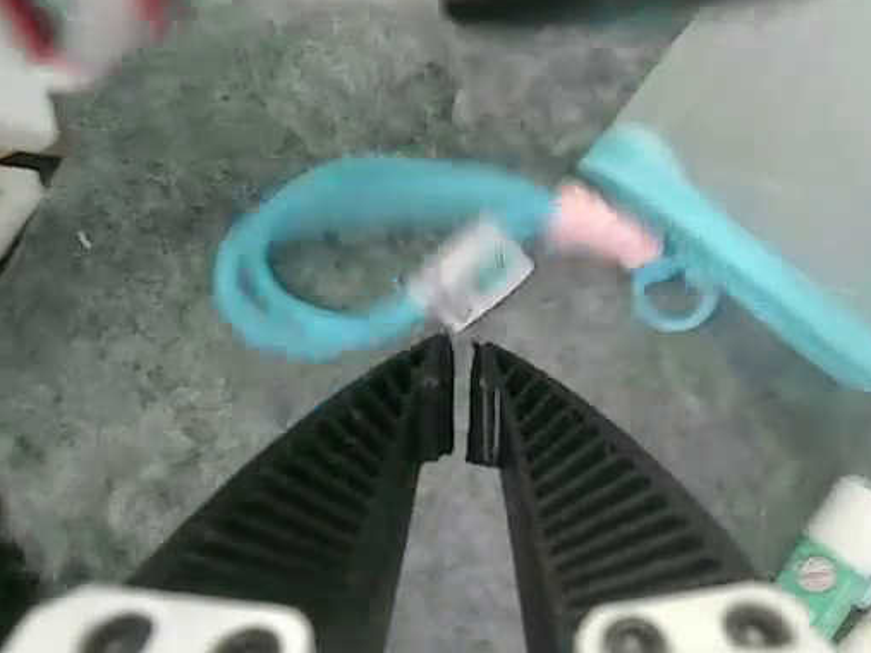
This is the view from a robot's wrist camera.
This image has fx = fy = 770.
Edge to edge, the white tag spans 30 millimetres.
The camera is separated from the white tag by 218 millimetres.
